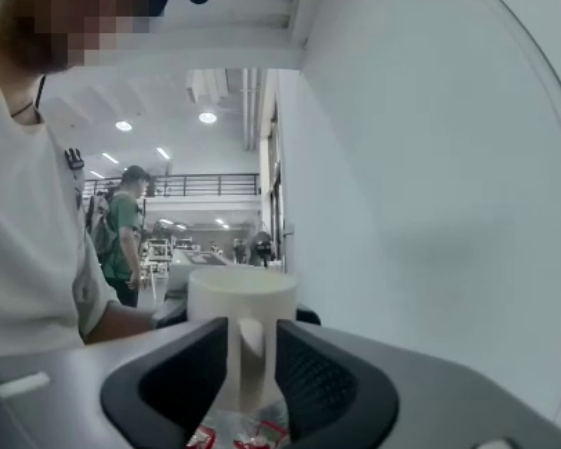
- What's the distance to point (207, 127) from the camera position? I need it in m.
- 6.360 metres
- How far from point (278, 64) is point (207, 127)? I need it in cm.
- 597.5 centimetres
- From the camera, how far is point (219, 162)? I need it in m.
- 6.597 metres
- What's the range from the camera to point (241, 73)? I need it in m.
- 4.621 metres
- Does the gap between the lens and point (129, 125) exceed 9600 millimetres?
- Nope
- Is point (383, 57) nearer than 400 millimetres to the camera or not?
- Nope
